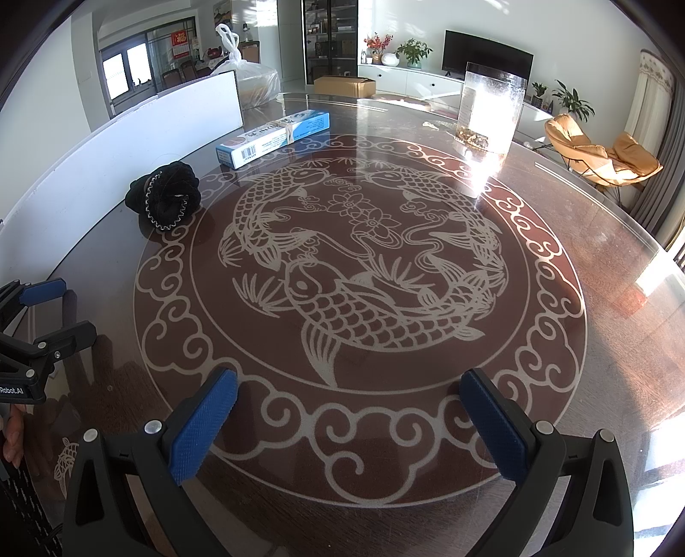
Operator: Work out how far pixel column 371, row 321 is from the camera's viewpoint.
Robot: 0.13m
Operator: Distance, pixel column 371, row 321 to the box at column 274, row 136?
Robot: 0.24m
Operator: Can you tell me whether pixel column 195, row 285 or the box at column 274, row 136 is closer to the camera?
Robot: pixel column 195, row 285
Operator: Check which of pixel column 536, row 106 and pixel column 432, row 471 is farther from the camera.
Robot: pixel column 536, row 106
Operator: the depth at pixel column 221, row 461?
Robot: 0.09m
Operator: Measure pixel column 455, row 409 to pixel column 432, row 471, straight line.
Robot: 0.03m
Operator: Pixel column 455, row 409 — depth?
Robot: 0.10m
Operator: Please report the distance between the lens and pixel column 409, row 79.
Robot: 2.04m
